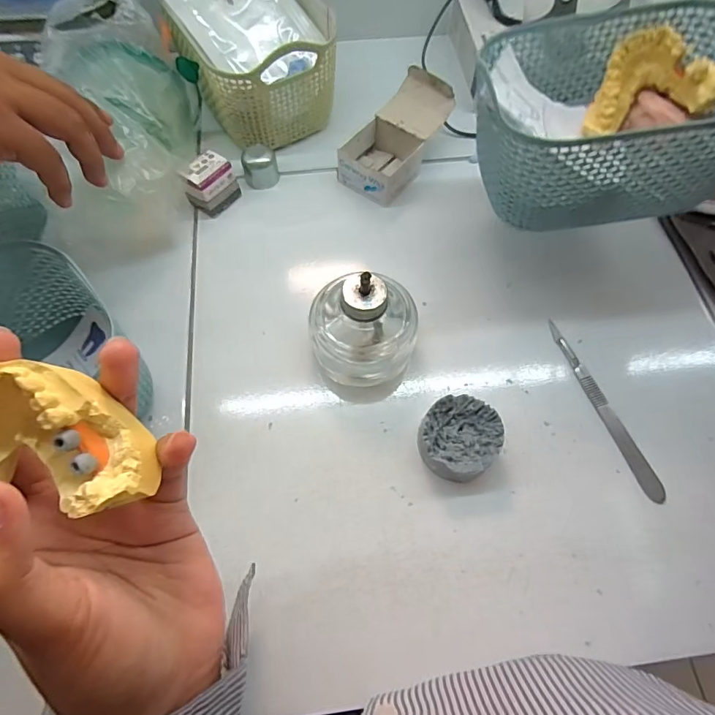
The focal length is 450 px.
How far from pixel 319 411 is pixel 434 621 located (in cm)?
14.6

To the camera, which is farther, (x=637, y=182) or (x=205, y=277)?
(x=205, y=277)

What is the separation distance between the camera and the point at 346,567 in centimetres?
27.2

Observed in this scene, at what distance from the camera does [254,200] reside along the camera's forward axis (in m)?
0.399

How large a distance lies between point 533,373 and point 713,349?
14.2 centimetres

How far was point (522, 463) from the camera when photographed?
30.0cm

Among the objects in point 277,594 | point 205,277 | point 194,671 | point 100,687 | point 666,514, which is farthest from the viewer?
point 205,277

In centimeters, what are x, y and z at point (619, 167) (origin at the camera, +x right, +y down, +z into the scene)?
(15.5, -11.2, 26.4)

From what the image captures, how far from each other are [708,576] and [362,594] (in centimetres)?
21.3

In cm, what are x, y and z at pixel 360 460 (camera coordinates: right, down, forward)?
(0.2, 6.9, 29.9)

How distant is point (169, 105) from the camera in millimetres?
350

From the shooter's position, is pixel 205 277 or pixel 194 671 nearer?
pixel 194 671

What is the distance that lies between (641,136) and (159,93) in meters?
0.332

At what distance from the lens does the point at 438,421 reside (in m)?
0.296

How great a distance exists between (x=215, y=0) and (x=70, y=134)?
22.8 centimetres

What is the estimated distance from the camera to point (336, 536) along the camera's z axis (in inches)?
11.01

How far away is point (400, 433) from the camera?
0.307 meters

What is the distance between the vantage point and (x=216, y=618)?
184mm

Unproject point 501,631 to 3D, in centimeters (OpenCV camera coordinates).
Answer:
(8.3, 15.8, 25.7)

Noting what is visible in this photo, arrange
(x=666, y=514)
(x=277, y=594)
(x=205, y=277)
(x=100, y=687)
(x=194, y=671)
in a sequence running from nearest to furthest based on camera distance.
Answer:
(x=100, y=687)
(x=194, y=671)
(x=277, y=594)
(x=666, y=514)
(x=205, y=277)

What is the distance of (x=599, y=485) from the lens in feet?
0.968

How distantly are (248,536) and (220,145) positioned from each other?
0.352 metres

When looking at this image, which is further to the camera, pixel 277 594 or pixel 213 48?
pixel 213 48
